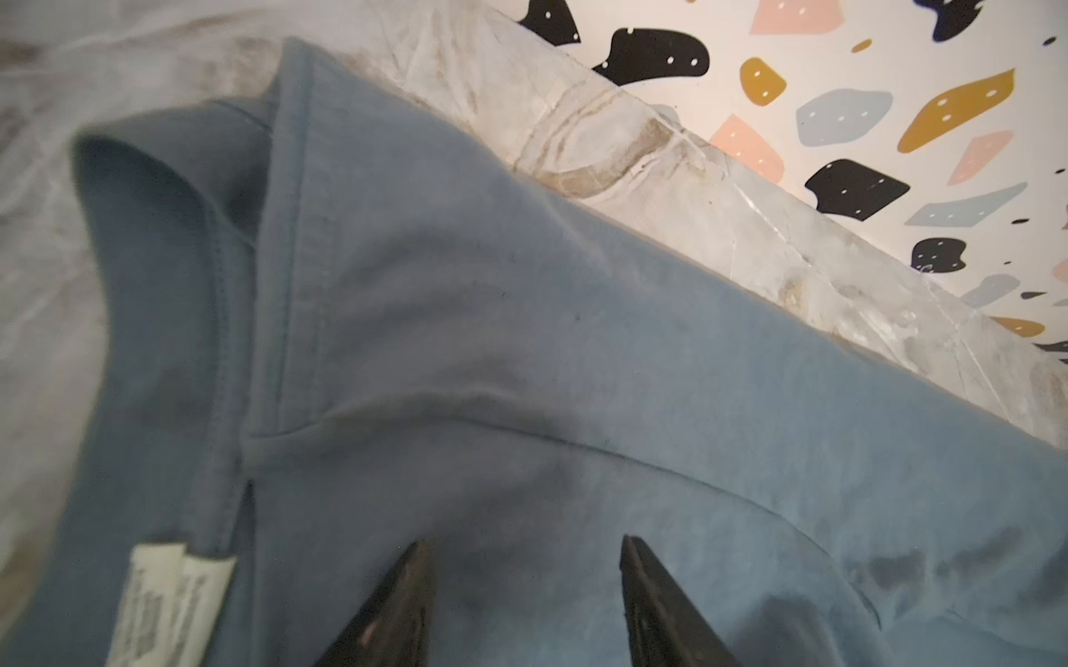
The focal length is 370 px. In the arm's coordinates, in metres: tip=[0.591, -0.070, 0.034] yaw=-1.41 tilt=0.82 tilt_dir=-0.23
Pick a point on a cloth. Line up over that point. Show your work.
Cloth: pixel (406, 355)
Where the gripper would land: (505, 554)
Gap right in the picture ≈ -0.031 m
Gap up in the picture ≈ 0.051 m
Picture right, in the arm's axes = (cos(yaw), sin(yaw)) = (cos(-1.41), sin(-1.41)) = (0.160, -0.987)
Picture up, in the arm's axes = (-sin(yaw), cos(yaw)) = (0.987, 0.160)
Move = gap right * picture right + gap up * picture up = -0.031 * (0.160, -0.987) + 0.051 * (0.987, 0.160) = (0.045, 0.039) m
New position = tip + move = (0.591, -0.070) + (0.045, 0.039) = (0.636, -0.031) m
Length of the move = sqrt(0.045^2 + 0.039^2) = 0.060 m
Lined up to begin with (within 0.02 m)? 0.060 >= 0.02, so no
